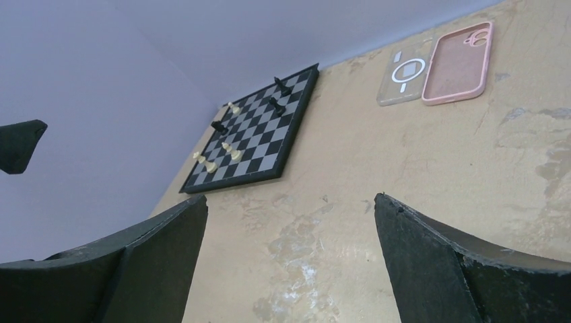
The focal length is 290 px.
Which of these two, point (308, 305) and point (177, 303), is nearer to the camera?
point (177, 303)

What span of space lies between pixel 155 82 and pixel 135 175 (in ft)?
0.94

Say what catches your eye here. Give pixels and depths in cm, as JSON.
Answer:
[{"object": "phone", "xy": [459, 62], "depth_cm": 41.9}, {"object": "case", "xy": [406, 72], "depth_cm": 48.0}]

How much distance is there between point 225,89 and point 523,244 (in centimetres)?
84.7

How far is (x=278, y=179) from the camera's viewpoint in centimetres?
51.3

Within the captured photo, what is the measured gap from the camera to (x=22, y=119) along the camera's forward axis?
0.65 metres

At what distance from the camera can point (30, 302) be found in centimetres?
5.0

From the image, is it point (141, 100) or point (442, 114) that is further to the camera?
point (141, 100)

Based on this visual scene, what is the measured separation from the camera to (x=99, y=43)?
77.1 centimetres

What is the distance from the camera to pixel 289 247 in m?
0.40

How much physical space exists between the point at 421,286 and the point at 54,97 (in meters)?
0.88

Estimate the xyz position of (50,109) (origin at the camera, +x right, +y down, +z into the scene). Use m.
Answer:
(-0.572, -0.134, 0.686)

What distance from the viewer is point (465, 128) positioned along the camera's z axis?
346mm

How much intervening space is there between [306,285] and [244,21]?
60.7 cm

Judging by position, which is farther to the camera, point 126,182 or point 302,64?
point 126,182

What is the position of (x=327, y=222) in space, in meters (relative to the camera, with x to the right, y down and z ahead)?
(0.049, 0.075, 0.387)

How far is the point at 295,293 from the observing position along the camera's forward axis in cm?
34.8

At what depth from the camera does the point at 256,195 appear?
52.4 centimetres
